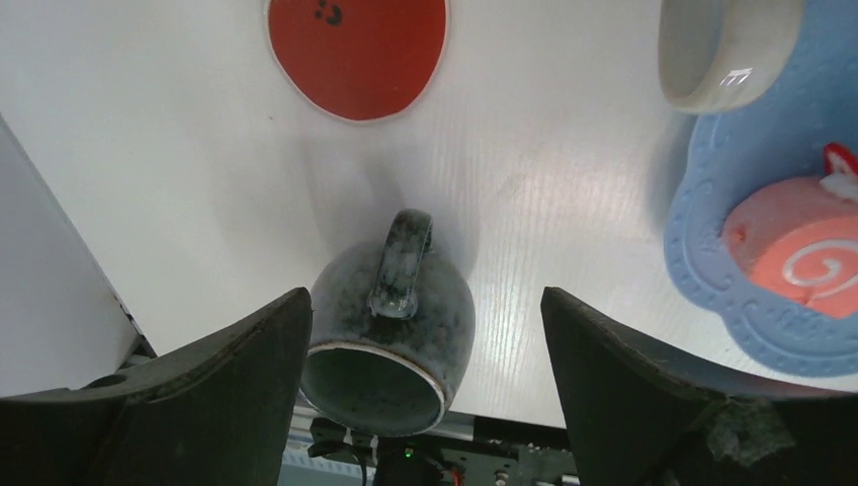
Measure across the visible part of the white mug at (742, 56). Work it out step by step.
Actual size ≈ 3.3 cm
Edge pixels: (659, 56), (788, 56)
Size in the image = 788 - 659 = 129 px
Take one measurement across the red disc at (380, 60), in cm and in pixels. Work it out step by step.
Actual size ≈ 7.7 cm
Edge pixels: (278, 60), (438, 60)
Size in the image = 438 - 278 = 160 px
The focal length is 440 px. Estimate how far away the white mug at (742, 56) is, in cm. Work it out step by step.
Depth = focal length · actual size / size in the image = 440 · 3.3 / 129 = 11.3 cm
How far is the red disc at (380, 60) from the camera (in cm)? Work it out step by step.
Depth = focal length · actual size / size in the image = 440 · 7.7 / 160 = 21.2 cm
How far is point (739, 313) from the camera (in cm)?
23.6
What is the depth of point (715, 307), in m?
0.235
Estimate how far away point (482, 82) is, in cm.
19.7
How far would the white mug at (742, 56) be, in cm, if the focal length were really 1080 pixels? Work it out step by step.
Depth = focal length · actual size / size in the image = 1080 · 3.3 / 129 = 27.6 cm
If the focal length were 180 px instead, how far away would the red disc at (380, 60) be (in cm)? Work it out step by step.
Depth = focal length · actual size / size in the image = 180 · 7.7 / 160 = 8.7 cm
